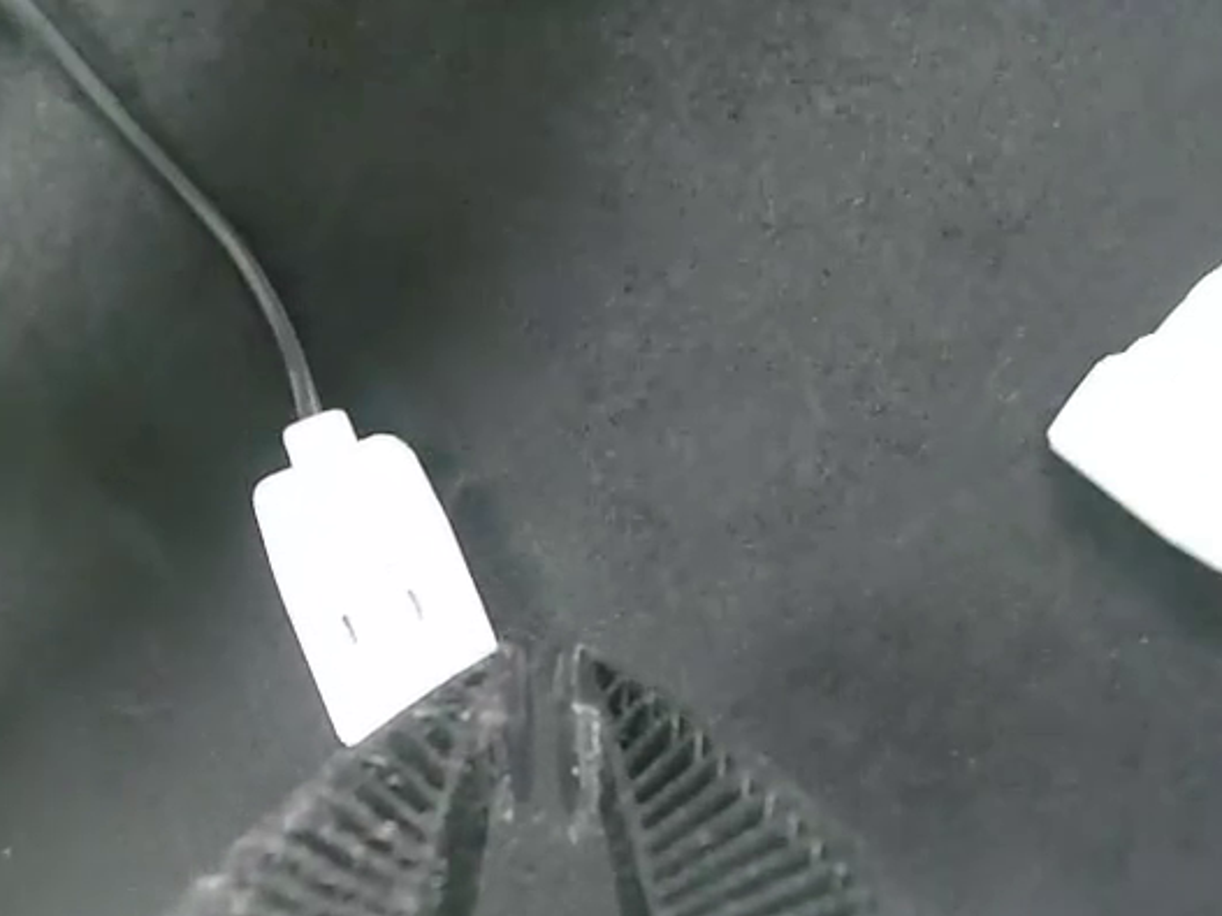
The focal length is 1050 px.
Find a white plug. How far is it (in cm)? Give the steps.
Location: (383, 608)
Endpoints: (284, 599), (452, 531)
Size in pixels = √((452 − 284)² + (599 − 531)²) = 181 px
Real size ≈ 3.1 cm
Distance = focal length × real size / size in pixels = 1050 × 3.1 / 181 = 18.0 cm
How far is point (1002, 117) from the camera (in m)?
0.20
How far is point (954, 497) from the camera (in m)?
0.21
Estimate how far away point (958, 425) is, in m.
0.20
